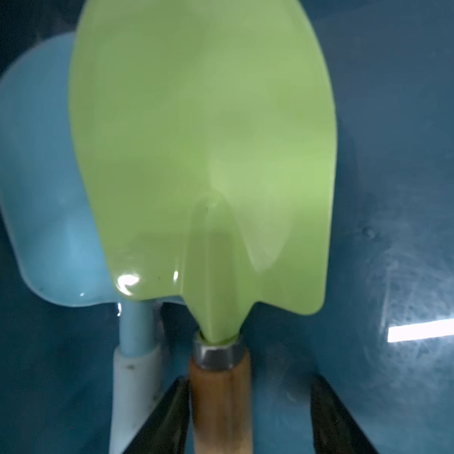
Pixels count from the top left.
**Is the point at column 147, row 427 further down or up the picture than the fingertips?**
down

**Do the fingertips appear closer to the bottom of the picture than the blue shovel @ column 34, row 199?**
yes

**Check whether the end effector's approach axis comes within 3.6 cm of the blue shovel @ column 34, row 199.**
no

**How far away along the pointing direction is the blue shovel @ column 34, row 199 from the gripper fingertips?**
about 1.0 cm

